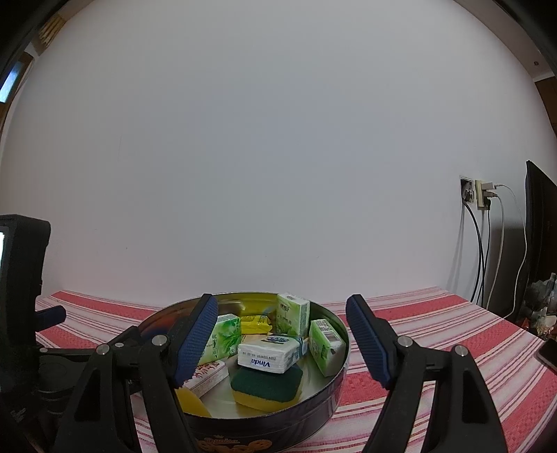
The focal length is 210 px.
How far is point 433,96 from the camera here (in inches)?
15.83

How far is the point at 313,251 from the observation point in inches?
18.76

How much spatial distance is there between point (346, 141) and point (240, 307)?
40.8 cm

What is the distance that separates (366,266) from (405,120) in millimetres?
390

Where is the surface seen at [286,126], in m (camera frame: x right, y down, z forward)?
(0.016, -0.236, 0.422)

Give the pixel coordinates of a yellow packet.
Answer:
(256, 324)

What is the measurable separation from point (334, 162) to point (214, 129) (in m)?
0.28

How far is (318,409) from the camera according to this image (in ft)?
0.46

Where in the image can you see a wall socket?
[479, 192]

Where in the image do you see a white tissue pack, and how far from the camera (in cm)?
(270, 355), 20.3 cm

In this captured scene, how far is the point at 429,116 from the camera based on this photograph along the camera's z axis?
41.5 centimetres

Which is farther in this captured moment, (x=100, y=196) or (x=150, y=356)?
(x=100, y=196)

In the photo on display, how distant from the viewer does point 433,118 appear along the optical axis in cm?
41.6

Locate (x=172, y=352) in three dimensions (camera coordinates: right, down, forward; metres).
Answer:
(-0.042, 0.046, 0.068)

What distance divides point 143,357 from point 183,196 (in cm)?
43.7

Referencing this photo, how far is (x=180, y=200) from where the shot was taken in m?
0.44

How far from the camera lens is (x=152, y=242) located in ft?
1.51

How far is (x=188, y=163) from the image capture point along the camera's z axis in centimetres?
42.8

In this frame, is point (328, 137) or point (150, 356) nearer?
point (150, 356)

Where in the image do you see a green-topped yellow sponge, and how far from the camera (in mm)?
[266,385], 188 mm
